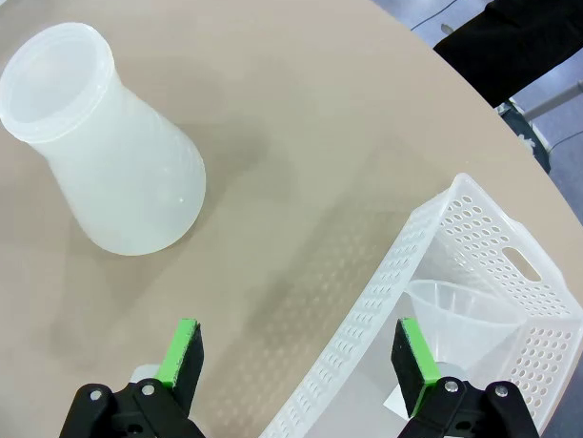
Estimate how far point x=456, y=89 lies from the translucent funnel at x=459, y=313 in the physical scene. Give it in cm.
around 23.2 cm

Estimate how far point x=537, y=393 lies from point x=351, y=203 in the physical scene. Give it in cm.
around 25.7 cm

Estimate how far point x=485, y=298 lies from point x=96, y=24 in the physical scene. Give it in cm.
around 46.6 cm

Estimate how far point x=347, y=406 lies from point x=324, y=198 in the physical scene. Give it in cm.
around 17.3 cm

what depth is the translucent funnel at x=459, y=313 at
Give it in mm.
around 287 mm

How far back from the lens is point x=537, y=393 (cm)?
around 23.5 cm

